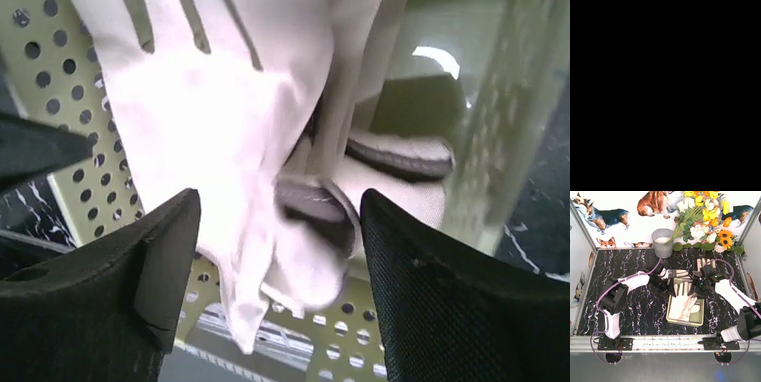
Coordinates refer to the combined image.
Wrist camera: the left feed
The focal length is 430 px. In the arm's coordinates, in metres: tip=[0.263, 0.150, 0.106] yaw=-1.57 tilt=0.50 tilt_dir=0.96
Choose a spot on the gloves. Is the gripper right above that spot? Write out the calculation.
Gloves: at (233, 72)
Where the gripper would land: (332, 124)
Offset right in the picture ≈ -0.045 m
Offset up in the picture ≈ 0.019 m
Picture right, in the arm's axes = (cos(yaw), sin(yaw)) = (cos(-1.57), sin(-1.57)) = (0.001, -1.000)
Picture up, in the arm's axes = (-sin(yaw), cos(yaw)) = (1.000, 0.001)
Move = offset right * picture right + offset up * picture up = -0.045 * (0.001, -1.000) + 0.019 * (1.000, 0.001) = (0.019, 0.045) m
Goal = tip + move = (0.263, 0.150) + (0.019, 0.045) = (0.282, 0.195) m
Distance to move = sqrt(0.019^2 + 0.045^2) = 0.049 m
Lined up (within 0.02 m)? 0.049 >= 0.02, so no
